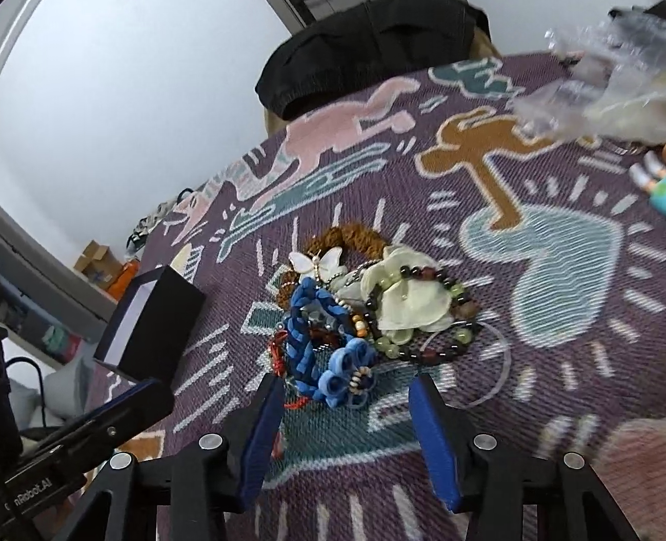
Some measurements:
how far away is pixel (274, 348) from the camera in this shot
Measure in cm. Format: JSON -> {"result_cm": 19.6}
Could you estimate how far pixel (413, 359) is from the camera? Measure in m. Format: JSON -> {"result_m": 0.157}
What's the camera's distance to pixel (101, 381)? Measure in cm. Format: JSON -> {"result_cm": 33.9}
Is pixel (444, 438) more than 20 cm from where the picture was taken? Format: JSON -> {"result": false}
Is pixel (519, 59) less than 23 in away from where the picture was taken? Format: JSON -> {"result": true}
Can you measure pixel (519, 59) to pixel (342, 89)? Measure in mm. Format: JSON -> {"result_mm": 337}
